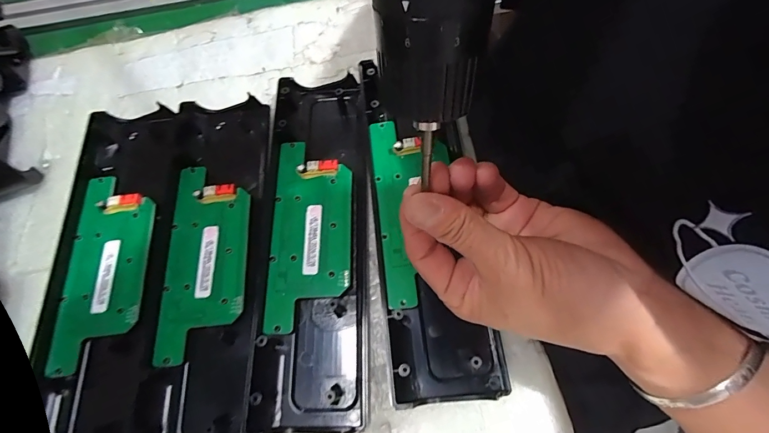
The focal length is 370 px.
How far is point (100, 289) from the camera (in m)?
0.245
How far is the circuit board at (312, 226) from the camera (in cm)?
25.0
